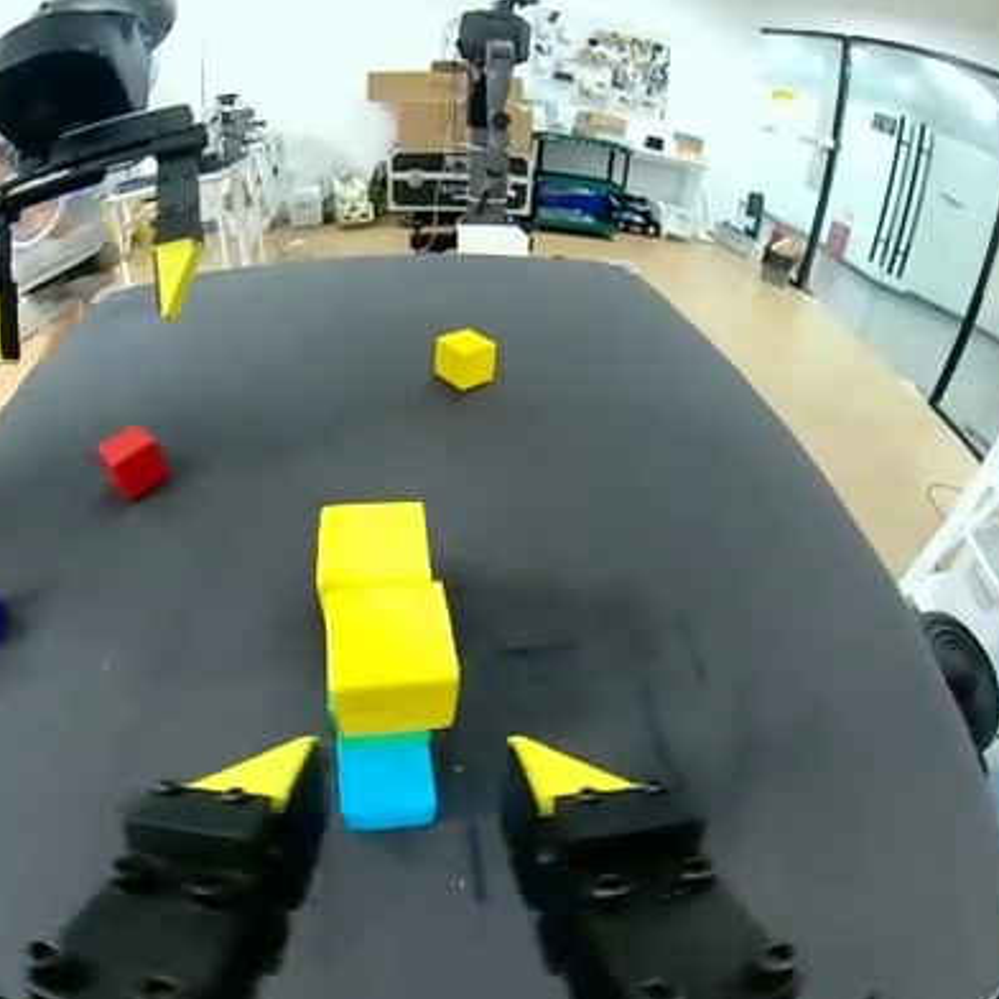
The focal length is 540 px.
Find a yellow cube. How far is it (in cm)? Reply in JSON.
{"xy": [391, 643], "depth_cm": 12.6}
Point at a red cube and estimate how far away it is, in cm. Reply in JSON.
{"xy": [136, 459], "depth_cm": 27.5}
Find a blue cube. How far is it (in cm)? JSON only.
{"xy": [383, 773], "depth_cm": 16.1}
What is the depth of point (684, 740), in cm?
19.7
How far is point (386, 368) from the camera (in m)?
0.382
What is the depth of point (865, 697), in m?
0.203
